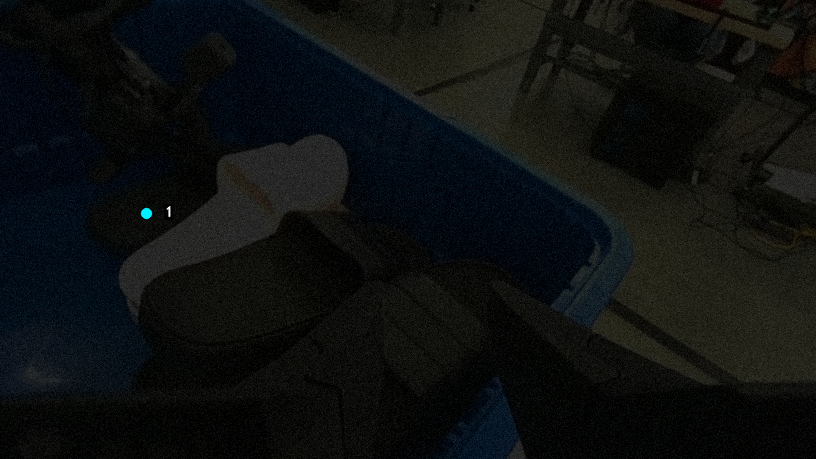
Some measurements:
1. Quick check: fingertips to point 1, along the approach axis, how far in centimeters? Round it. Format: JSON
{"answer_cm": 32}
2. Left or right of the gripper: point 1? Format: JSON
{"answer": "left"}
